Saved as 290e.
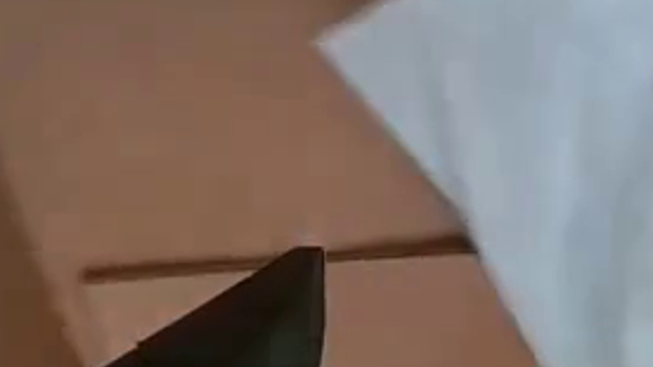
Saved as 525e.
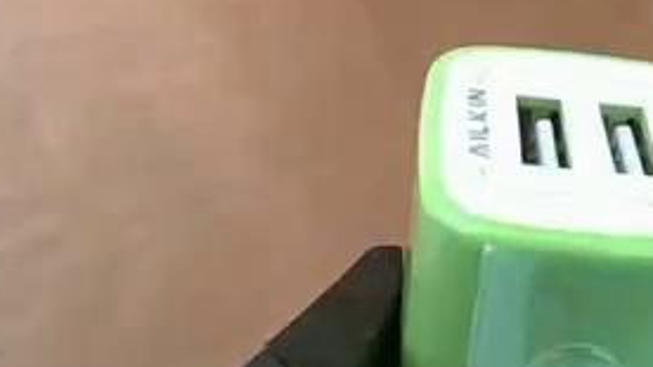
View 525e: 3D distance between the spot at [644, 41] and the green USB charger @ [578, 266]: 240 mm
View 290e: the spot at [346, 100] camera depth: 163 mm
